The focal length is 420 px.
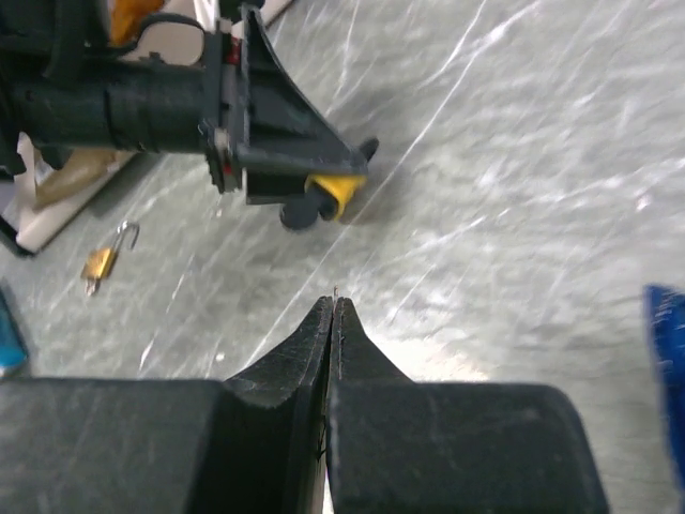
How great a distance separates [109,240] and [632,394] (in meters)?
0.498

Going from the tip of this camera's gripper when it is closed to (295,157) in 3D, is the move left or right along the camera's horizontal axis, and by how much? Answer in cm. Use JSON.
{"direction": "left", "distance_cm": 2.8}

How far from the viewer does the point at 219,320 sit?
33.6 centimetres

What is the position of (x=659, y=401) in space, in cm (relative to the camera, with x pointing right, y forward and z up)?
(13.8, 18.5, -6.5)

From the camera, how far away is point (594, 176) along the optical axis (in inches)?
9.60

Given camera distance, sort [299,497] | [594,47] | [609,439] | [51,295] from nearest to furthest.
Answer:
[299,497], [609,439], [594,47], [51,295]

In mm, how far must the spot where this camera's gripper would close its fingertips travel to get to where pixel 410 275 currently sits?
131

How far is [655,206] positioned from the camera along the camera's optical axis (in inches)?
8.71

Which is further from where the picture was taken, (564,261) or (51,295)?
(51,295)

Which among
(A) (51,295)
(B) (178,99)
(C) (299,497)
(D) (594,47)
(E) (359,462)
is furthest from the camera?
(A) (51,295)

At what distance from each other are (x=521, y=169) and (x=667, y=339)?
13.6 centimetres

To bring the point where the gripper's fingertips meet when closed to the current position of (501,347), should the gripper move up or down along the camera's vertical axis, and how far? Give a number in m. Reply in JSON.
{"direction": "down", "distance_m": 0.032}

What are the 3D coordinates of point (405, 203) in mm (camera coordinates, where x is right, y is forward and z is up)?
(39, 299, 36)

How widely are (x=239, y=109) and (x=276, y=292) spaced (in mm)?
138

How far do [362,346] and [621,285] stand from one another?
17.8 centimetres

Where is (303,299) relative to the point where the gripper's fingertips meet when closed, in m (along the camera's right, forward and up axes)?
(-0.029, 0.156, -0.014)

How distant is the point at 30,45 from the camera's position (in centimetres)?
22.1

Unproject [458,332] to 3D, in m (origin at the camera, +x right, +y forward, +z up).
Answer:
(0.062, 0.241, -0.045)

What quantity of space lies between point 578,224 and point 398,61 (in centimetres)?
22.2

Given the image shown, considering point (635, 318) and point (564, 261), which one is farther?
point (564, 261)

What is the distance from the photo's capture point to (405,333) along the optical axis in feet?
0.842

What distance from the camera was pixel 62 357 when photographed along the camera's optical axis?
1.370 ft

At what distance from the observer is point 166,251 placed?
41.1 centimetres

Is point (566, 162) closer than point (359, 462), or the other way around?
point (359, 462)

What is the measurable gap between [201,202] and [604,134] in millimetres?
345

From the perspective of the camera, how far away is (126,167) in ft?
1.744

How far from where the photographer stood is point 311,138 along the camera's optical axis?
0.265 meters
